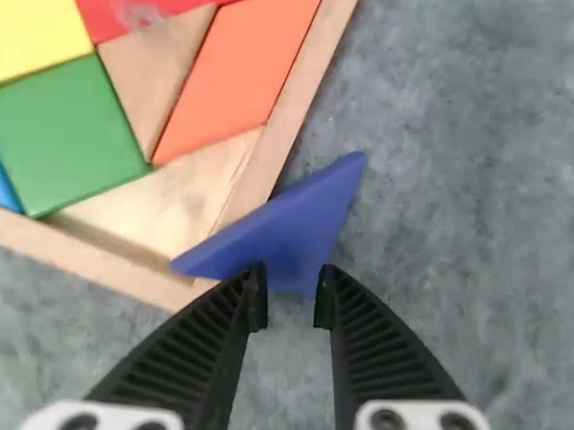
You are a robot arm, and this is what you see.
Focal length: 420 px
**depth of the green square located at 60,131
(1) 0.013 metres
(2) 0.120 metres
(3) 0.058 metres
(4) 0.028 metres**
(2)

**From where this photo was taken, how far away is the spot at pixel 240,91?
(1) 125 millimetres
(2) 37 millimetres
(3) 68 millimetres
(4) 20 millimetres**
(1)

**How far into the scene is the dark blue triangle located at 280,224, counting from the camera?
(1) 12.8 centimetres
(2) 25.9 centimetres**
(1)

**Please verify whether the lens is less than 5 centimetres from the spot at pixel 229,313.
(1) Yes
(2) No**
(2)

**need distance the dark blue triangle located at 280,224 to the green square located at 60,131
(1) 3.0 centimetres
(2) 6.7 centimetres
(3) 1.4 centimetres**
(2)

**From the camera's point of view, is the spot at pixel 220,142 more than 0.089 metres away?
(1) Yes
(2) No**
(1)

